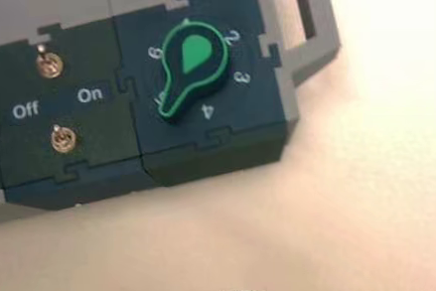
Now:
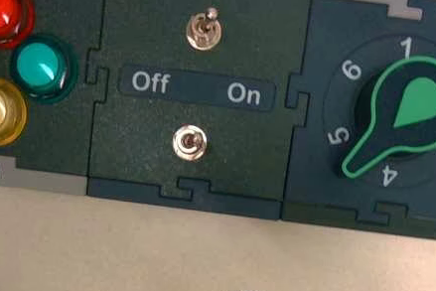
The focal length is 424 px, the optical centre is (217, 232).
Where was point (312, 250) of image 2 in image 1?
[214, 205]
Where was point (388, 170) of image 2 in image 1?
[205, 107]
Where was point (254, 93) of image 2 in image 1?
[96, 91]
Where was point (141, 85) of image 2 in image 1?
[20, 114]
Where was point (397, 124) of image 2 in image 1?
[186, 71]
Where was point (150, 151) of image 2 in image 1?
[39, 155]
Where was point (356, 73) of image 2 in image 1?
[159, 54]
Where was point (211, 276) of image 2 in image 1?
[143, 253]
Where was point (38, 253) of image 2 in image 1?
[7, 282]
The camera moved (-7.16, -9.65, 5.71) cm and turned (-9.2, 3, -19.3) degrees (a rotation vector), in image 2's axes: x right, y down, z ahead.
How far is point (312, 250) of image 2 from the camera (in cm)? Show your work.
In image 1: (214, 205)
Lens distortion: small
Corrected for the turn = (214, 205) rotated by (9.2, -3, 19.3) degrees = (213, 133)
Disparity in y = 133 - 250 = -117 px
Pixels from centre = 133 - 232 = -99 px
Depth = (focal length × move down - pixels from centre × move ahead) / disparity = (424 × (-9.65) - (-99) × 5.71) / (-117) = (-4091.6 - (-565.29)) / (-117) = -3526.31 / (-117) = 30.1 cm
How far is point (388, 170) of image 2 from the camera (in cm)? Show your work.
In image 1: (205, 107)
Lens distortion: small
Corrected for the turn = (205, 107) rotated by (9.2, -3, 19.3) degrees = (238, 29)
Disparity in x = 238 - 388 = -150 px
Pixels from centre = 238 - 217 = 21 px
Depth = (focal length × move right - pixels from centre × move ahead) / disparity = (424 × (-7.16) - 21 × 5.71) / (-150) = (-3035.84 - 119.91) / (-150) = -3155.75 / (-150) = 21.0 cm
